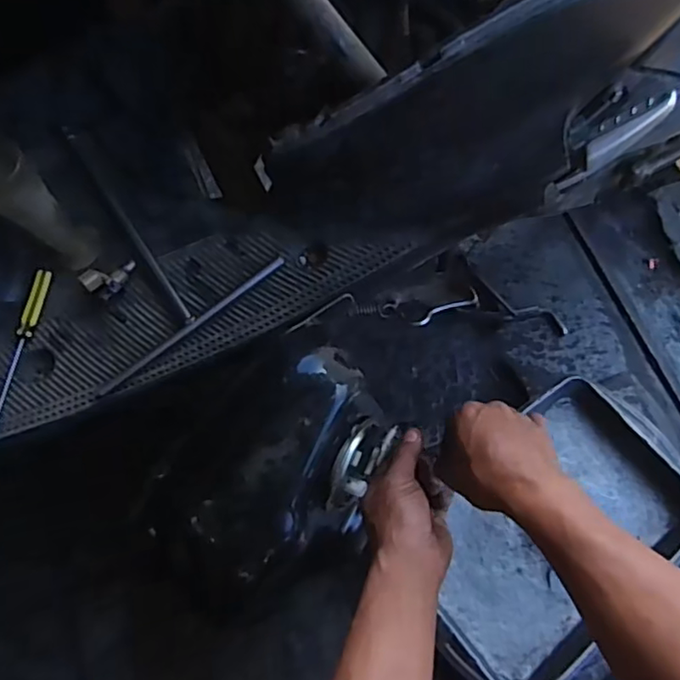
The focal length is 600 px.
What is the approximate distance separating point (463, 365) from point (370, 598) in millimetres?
422

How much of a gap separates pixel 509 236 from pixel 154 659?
0.723m

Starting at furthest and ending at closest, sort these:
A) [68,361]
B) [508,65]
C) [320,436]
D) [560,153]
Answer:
1. [68,361]
2. [320,436]
3. [560,153]
4. [508,65]

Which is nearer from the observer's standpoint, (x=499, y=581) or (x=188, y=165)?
(x=188, y=165)

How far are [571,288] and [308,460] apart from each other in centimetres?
53.2

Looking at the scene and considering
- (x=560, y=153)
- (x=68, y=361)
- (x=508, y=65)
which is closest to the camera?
(x=508, y=65)

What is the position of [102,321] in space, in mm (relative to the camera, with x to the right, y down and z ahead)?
(-212, -16, 574)

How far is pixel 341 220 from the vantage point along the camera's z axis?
21.01 inches

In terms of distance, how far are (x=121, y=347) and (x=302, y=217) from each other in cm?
20.1

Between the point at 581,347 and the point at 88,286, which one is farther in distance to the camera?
the point at 581,347

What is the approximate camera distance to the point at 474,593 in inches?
27.33

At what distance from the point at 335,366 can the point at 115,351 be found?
0.203 metres

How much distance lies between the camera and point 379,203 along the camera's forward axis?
20.05 inches

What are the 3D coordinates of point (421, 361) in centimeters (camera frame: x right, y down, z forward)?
(11.5, 3.0, 81.5)

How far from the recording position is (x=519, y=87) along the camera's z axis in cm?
41.3

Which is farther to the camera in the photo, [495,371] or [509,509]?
[495,371]

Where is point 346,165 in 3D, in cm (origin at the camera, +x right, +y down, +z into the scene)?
(0.8, -13.9, 49.1)

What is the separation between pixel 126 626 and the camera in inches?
27.70

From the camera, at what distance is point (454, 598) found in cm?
69.3

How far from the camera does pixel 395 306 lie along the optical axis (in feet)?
1.949

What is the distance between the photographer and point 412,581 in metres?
0.455

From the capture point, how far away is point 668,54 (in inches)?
18.29

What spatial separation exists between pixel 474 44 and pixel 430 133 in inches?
2.91
